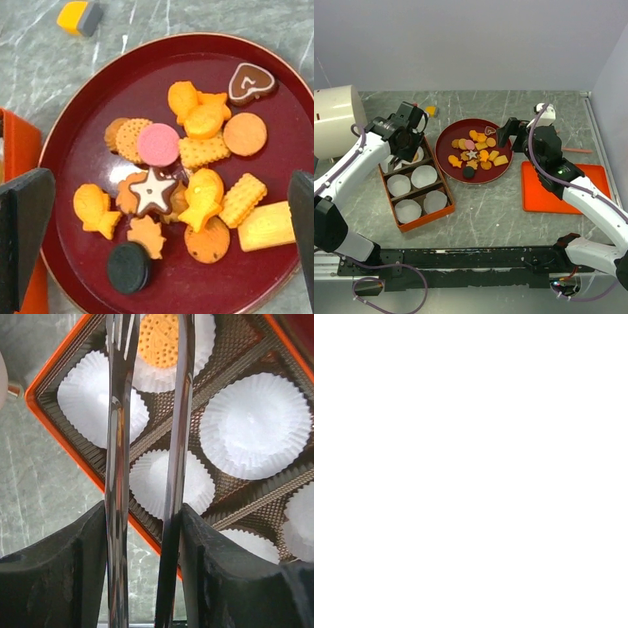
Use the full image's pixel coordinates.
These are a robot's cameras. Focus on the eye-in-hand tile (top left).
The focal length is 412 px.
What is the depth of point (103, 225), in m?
0.40
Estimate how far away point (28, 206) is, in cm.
12.7
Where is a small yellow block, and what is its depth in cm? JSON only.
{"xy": [79, 17], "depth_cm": 52.7}
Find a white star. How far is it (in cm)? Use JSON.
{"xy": [154, 190], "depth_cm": 38.0}
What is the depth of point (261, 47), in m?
0.41
